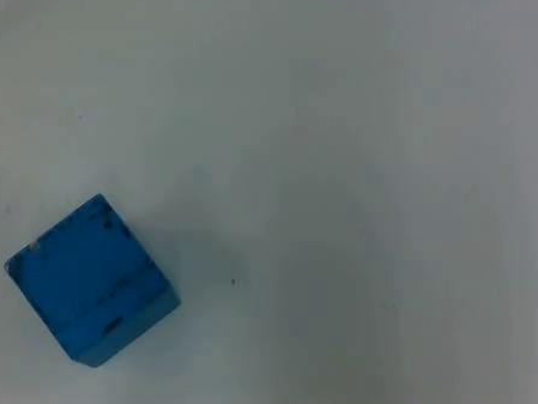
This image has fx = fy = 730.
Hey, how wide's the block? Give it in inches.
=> Around 1.9 in, I'd say.
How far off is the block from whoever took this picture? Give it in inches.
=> 11.3 in.
